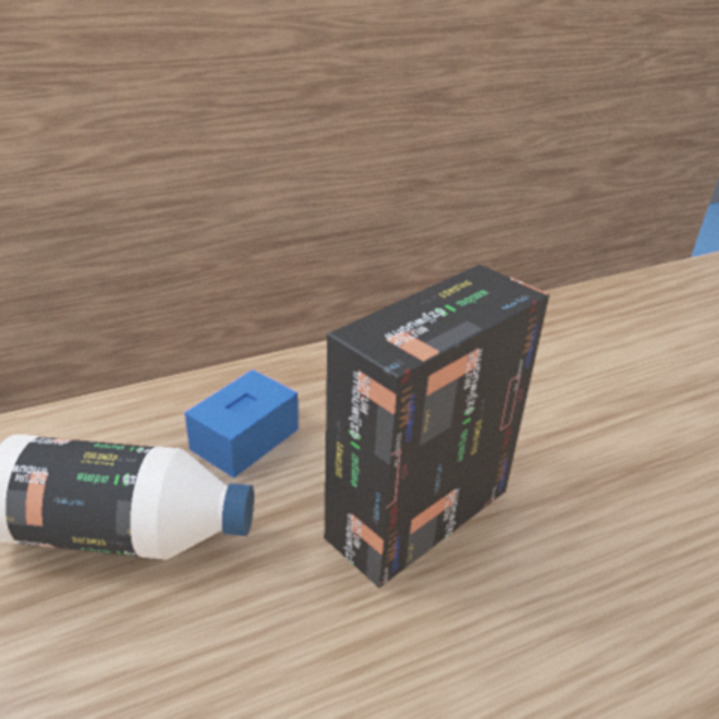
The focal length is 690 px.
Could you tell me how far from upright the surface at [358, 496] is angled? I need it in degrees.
Roughly 0 deg
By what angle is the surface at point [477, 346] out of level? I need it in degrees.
Roughly 90 deg
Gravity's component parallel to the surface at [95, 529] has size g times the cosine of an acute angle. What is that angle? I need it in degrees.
Roughly 12 deg
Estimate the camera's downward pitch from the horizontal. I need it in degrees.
Roughly 34 deg
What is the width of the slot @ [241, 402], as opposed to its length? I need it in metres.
Roughly 0.012 metres
